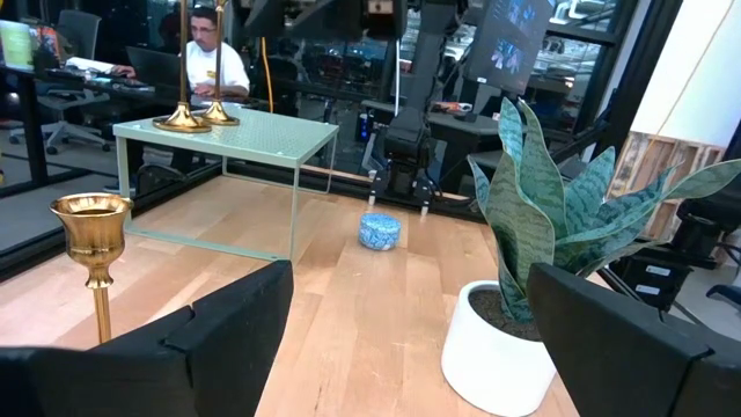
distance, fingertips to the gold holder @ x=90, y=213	17.1 centimeters
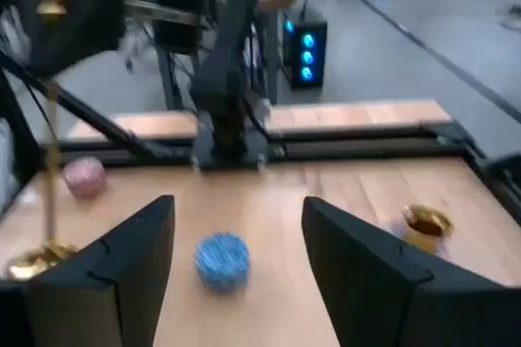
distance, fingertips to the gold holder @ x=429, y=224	20.9 centimeters
